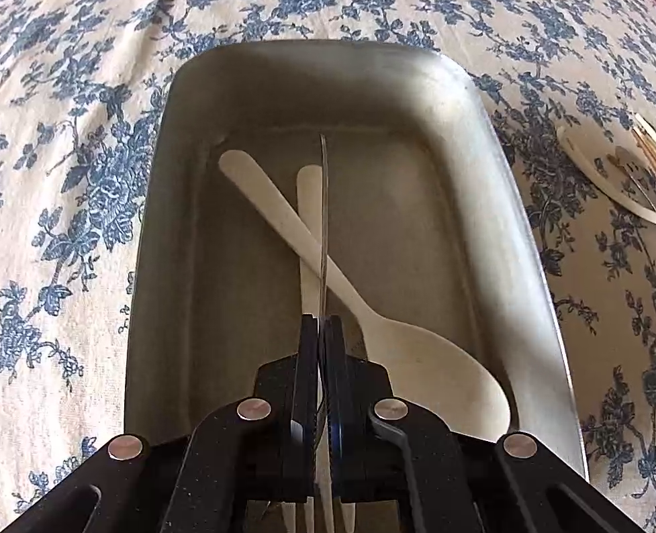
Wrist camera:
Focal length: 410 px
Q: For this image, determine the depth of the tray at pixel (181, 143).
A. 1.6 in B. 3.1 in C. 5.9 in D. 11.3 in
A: C
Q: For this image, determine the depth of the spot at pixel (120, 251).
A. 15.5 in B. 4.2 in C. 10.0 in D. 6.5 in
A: D
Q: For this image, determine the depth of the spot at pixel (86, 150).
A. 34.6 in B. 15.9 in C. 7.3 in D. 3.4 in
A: C
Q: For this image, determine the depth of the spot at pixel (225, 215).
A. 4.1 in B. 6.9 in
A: B
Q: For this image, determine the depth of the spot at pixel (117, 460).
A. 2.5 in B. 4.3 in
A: A
